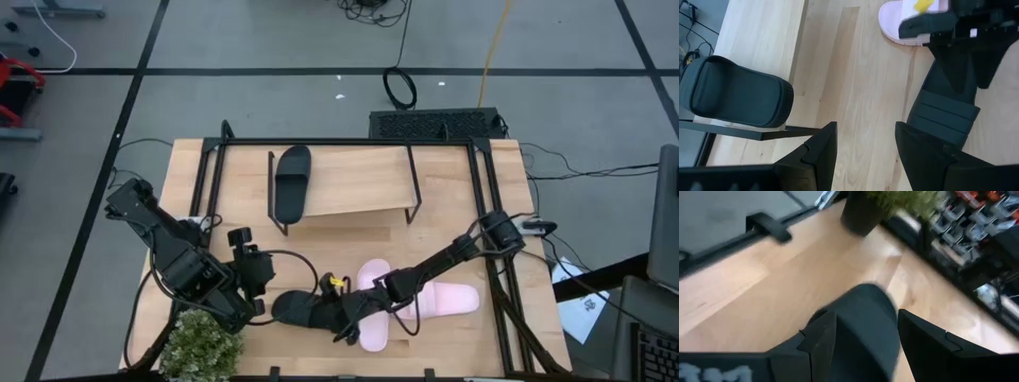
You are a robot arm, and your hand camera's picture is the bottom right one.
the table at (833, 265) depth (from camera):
25.7 cm.
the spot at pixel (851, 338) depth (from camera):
14.7 cm.
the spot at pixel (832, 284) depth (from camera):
23.8 cm.
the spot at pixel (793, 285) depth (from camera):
21.0 cm.
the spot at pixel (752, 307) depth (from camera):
17.5 cm.
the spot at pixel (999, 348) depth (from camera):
34.1 cm.
